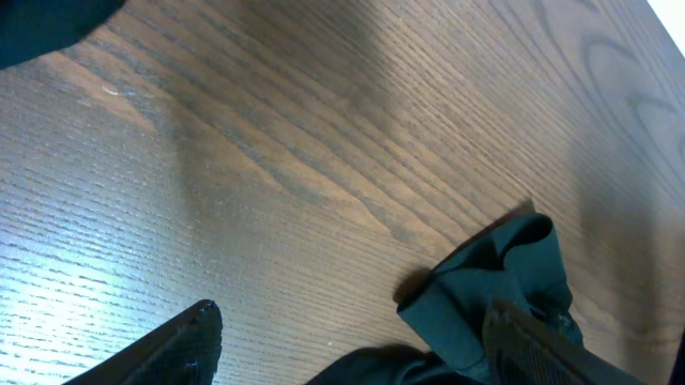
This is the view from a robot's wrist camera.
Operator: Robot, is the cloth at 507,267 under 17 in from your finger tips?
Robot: yes
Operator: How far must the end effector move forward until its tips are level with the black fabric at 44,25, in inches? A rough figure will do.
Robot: about 4 in
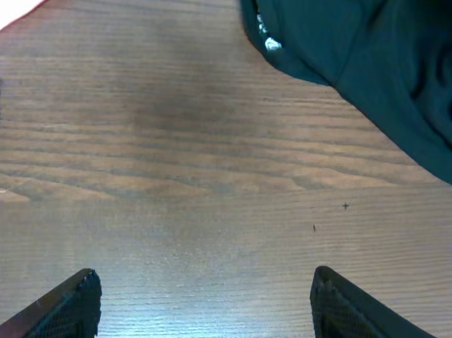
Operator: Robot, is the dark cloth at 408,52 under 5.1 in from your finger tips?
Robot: no
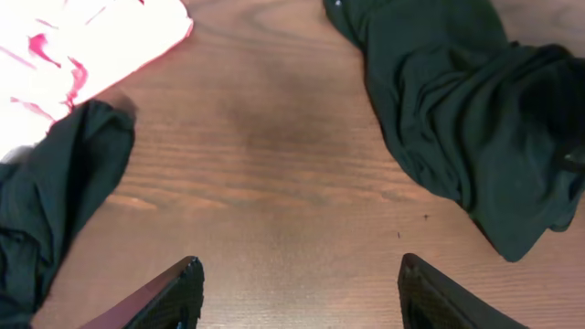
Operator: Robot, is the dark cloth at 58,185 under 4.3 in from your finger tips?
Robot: no
